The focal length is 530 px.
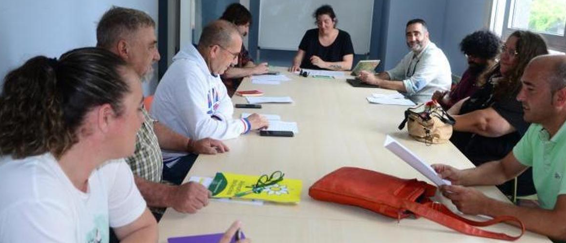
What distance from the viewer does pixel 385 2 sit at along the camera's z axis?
628cm

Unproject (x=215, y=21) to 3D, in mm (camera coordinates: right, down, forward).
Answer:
(-343, -506, 2659)

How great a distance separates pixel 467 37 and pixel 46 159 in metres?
3.03

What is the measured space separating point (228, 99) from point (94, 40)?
106 cm

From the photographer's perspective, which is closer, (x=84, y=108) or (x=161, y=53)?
(x=84, y=108)

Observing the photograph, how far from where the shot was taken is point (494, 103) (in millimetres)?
2602

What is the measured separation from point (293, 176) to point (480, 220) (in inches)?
24.9

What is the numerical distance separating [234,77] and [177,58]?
189 cm

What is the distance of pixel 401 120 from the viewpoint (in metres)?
2.88

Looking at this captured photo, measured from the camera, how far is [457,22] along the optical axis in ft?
17.6

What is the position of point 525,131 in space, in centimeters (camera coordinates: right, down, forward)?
(117, 5, 254)

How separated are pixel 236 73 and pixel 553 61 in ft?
9.54

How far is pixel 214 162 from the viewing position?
198 cm

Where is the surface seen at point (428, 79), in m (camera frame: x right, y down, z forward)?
(1.16, -0.33, 4.15)

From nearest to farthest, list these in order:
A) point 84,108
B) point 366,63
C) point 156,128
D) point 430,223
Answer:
1. point 84,108
2. point 430,223
3. point 156,128
4. point 366,63

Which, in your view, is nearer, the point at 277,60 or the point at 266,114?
the point at 266,114

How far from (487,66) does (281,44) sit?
3406 mm

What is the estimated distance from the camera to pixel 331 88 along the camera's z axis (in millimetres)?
3923

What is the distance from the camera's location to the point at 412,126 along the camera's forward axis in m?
2.44

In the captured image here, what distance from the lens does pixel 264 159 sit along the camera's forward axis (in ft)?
6.70

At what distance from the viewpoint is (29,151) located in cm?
99

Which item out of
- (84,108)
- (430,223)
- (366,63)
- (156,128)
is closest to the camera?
(84,108)
